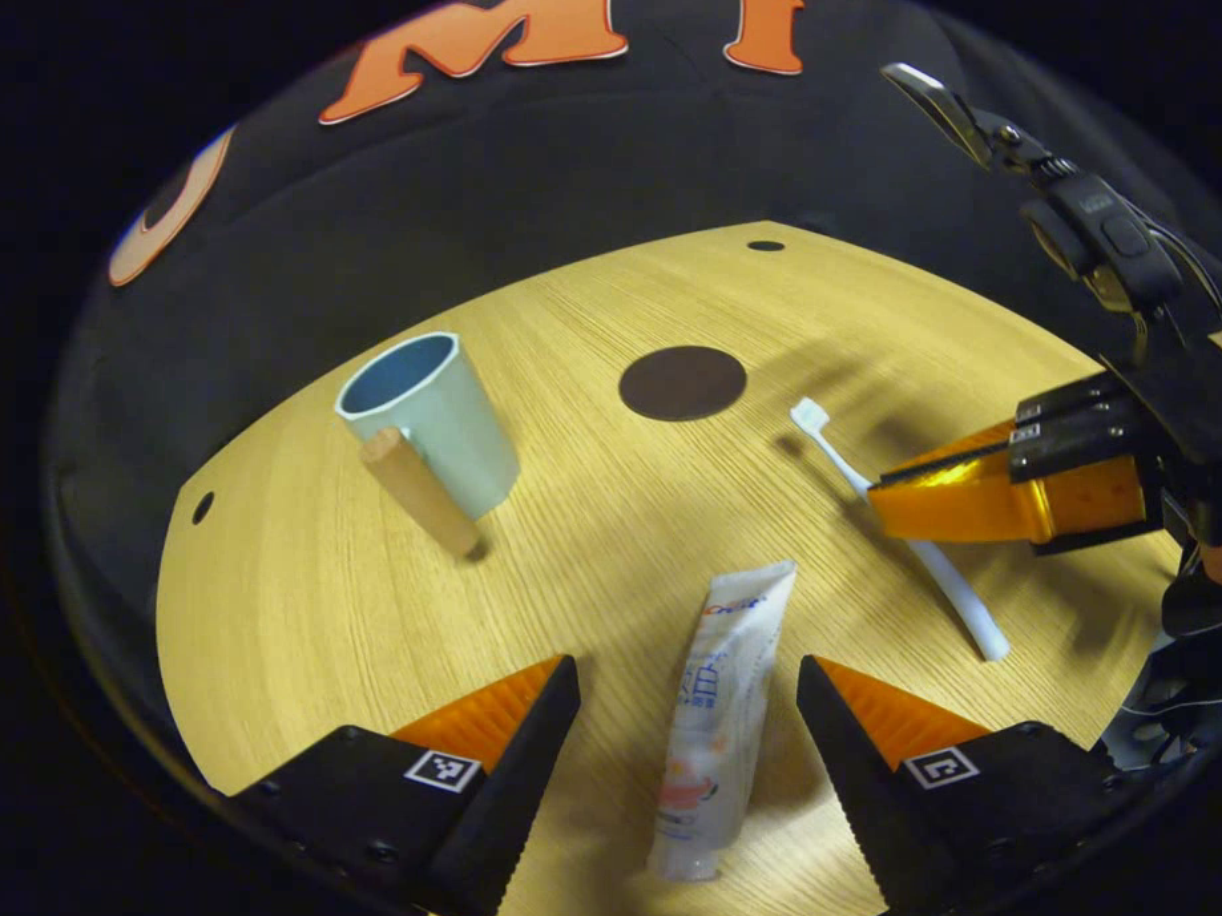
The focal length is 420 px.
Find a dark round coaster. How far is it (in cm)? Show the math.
Pixel: (684, 380)
Edge pixels: (620, 383), (745, 383)
Size in the image = 745 - 620 = 125 px
Physical size ≈ 8.3 cm
Depth = focal length · physical size / size in the image = 420 · 8.3 / 125 = 27.9 cm
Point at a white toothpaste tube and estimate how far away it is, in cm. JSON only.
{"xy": [708, 763], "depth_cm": 12.4}
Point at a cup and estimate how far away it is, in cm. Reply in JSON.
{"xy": [412, 394], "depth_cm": 15.6}
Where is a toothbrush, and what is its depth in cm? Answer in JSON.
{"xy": [809, 414], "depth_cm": 19.8}
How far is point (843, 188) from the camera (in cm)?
49.4
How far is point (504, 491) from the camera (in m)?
0.227
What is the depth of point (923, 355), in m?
0.278
